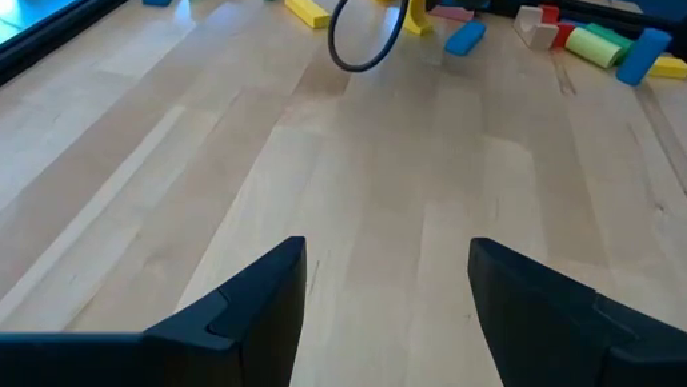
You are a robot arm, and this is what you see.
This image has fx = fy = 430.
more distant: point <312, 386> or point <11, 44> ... Point <11, 44>.
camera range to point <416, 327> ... 26.3 cm.
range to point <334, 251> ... 29.4 cm.
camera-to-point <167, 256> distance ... 27.4 cm.
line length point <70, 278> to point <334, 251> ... 16.2 cm.
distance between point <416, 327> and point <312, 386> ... 7.2 cm.
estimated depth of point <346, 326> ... 25.8 cm.
